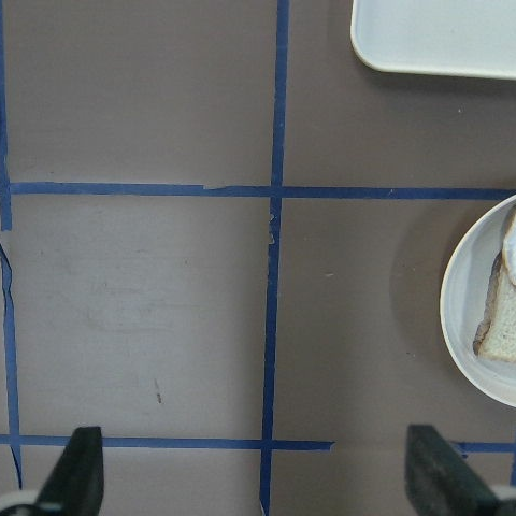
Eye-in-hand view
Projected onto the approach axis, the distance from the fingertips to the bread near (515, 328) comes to 28 cm.
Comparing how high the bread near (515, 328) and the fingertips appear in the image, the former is higher.
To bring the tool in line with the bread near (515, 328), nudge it right.
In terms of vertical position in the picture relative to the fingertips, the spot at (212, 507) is further down.
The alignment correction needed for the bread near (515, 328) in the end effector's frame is 25 cm right and 3 cm down.
